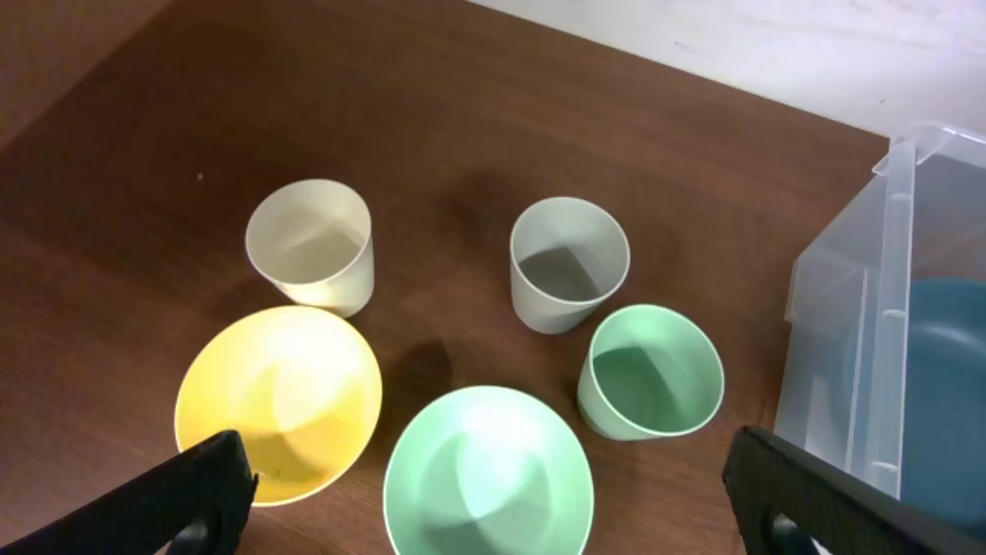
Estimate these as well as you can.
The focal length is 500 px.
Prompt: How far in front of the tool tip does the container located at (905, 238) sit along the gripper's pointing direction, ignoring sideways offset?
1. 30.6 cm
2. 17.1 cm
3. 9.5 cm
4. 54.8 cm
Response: 2

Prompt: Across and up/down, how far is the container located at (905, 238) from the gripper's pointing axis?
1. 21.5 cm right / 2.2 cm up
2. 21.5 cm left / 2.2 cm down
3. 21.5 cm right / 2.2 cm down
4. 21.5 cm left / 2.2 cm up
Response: 3

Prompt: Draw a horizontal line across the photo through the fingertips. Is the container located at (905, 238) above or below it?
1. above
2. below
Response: 1

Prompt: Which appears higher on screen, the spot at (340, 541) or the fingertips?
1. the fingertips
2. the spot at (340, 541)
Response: 1

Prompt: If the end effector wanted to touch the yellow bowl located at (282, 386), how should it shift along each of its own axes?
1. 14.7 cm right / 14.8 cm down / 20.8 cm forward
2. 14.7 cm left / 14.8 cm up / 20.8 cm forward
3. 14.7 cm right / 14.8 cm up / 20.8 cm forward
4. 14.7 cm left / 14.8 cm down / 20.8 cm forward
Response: 4

